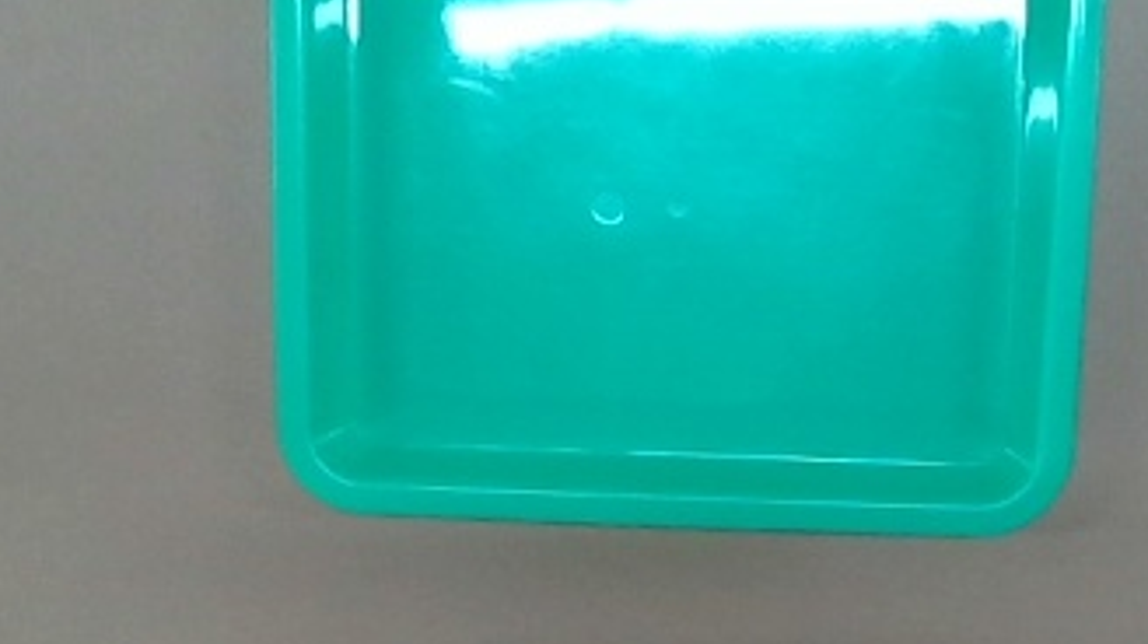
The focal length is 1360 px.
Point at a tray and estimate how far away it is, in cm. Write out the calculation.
Pixel: (680, 176)
Opposite edges: (277, 194), (1086, 207)
Size in pixels = sqrt((1086 - 277)**2 + (207 - 194)**2) = 809 px
Real size ~ 32.9 cm
Distance from the camera = focal length * real size / size in pixels = 1360 * 32.9 / 809 = 55.3 cm
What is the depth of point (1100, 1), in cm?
53.0
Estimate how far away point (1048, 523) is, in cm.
59.1
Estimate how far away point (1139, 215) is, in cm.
56.8
